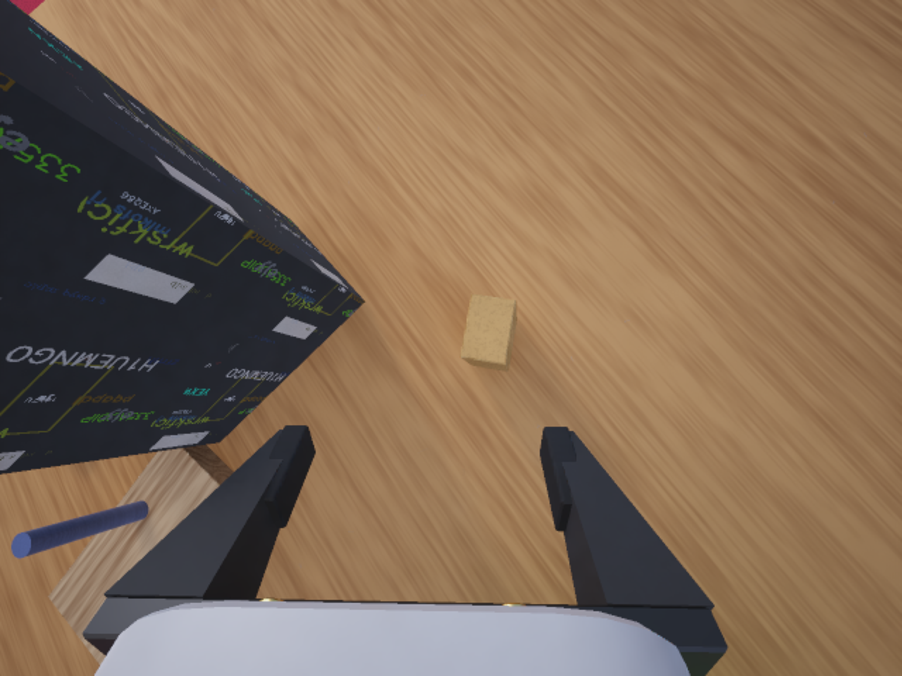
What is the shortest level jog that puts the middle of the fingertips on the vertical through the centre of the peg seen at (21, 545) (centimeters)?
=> 24.2
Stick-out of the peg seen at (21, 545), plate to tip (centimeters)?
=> 6.6
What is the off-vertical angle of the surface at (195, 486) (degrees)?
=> 90
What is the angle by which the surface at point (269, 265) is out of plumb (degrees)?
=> 0
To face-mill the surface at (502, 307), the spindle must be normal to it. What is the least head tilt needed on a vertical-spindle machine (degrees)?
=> 1
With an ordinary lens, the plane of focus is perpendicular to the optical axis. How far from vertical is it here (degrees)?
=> 77
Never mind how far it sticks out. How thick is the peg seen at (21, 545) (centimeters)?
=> 1.3
